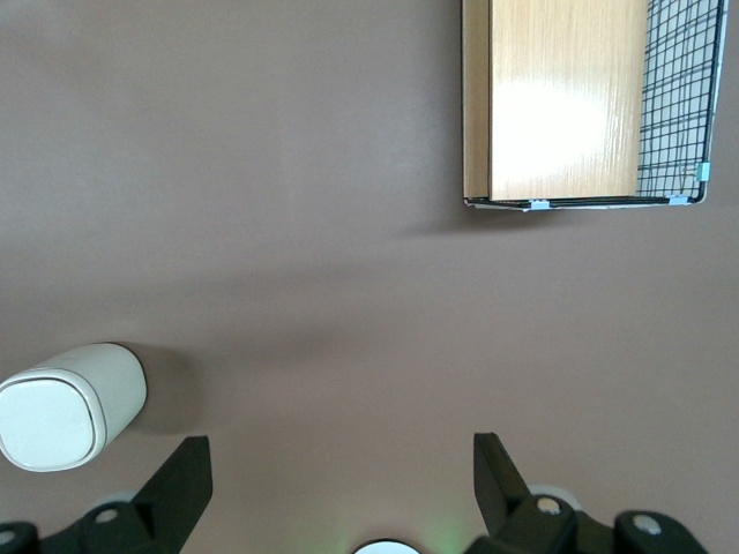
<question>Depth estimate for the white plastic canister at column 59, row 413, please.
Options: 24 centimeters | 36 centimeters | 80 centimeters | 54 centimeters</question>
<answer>54 centimeters</answer>
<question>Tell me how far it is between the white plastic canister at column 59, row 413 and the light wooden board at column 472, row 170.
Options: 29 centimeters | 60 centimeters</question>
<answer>60 centimeters</answer>
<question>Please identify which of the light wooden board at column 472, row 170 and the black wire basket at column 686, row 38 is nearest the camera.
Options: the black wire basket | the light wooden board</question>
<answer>the black wire basket</answer>
